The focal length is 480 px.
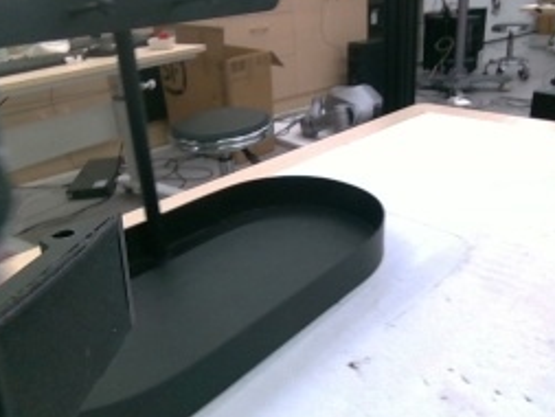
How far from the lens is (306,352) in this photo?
266 mm

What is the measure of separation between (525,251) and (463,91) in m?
3.629

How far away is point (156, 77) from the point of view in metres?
2.468

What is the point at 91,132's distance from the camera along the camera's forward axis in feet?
6.463

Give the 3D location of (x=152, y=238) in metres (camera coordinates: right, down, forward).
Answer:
(-0.093, 0.022, 0.364)

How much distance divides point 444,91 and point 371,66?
0.708 m

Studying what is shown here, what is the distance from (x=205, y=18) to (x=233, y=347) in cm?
21.3

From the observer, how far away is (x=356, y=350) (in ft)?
0.869

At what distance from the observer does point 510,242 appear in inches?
14.01

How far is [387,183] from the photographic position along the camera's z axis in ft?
1.563

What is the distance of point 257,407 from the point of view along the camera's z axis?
0.235 m

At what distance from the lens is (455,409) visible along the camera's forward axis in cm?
22.2

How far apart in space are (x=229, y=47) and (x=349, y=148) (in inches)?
74.86

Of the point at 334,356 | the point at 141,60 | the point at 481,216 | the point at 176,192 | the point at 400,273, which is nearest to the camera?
the point at 334,356

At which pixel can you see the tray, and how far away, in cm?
[262,264], 35.4 cm

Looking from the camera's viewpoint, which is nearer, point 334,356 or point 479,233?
point 334,356

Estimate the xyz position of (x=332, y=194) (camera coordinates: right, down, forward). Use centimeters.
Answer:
(4.9, -1.3, 41.9)

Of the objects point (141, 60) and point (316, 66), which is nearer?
point (141, 60)
